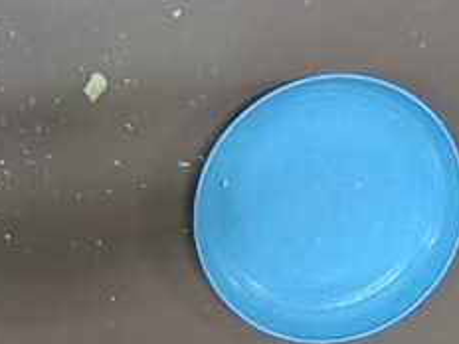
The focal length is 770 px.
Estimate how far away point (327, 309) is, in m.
0.567
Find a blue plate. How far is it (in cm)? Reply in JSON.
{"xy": [333, 186], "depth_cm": 55.6}
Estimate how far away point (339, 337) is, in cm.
56.0
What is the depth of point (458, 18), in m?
0.551
